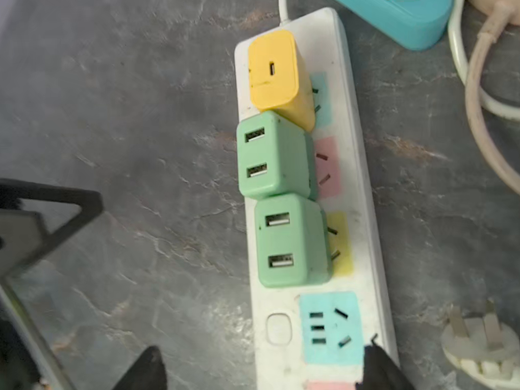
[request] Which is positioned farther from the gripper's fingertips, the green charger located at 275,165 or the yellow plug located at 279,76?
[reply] The yellow plug.
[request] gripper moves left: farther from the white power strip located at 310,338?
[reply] Yes.
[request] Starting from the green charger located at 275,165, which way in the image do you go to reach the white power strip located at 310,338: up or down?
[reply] Down.
